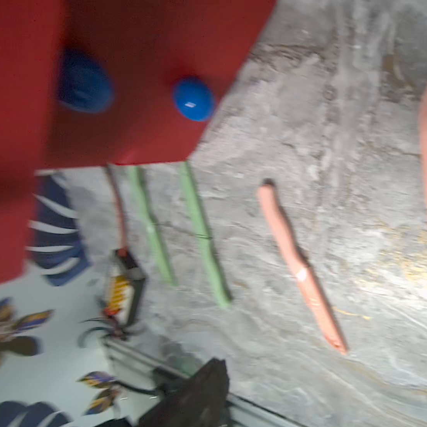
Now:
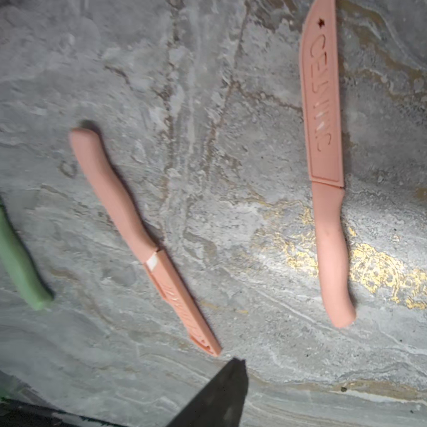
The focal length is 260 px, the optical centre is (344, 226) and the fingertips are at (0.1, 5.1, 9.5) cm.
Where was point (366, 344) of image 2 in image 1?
out of view
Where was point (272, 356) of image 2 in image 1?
[390, 359]
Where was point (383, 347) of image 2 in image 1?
out of view
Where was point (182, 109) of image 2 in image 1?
[329, 164]
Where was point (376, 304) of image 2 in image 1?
out of view
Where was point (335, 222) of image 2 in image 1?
out of view
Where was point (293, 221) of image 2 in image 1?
[412, 242]
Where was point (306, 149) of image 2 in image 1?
[424, 184]
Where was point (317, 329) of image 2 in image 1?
out of view
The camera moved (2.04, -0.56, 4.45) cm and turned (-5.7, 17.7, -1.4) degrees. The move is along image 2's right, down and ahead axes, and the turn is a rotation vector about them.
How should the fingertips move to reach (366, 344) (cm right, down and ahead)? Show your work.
Same point in image 1: out of view, so can't triangulate
Depth by eye ≈ 18.0 cm
Right of the camera ≈ 1.5 cm
Down from the camera ≈ 7.6 cm
Offset = (right, down, depth) - fingertips = (1.5, 7.6, 18.0) - (0.1, 5.1, 9.5) = (1.4, 2.5, 8.5) cm
If I closed now, would that point be between the fingertips? no
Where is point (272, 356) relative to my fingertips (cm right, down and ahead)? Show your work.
Same point in image 1: (390, 359)
Lens distortion: small
With the camera's turn undone = (390, 359) rotated by (5.7, -17.7, 1.4) degrees = (306, 327)
Parallax in x = 306 - 272 = 34 px
Pixels from centre = 306 - 344 = -38 px
Depth = (focal length * move right - pixels from centre * move ahead) / parallax = (260 * 2.04 - (-38) * 4.45) / 34 = (530.4 - (-169.1)) / 34 = 699.5 / 34 = 20.6 cm
Right of the camera ≈ -5.7 cm
Down from the camera ≈ 9.6 cm
Offset = (right, down, depth) - fingertips = (-5.7, 9.6, 20.6) - (0.1, 5.1, 9.5) = (-5.8, 4.5, 11.1) cm
If I closed now, would that point be between the fingertips? no
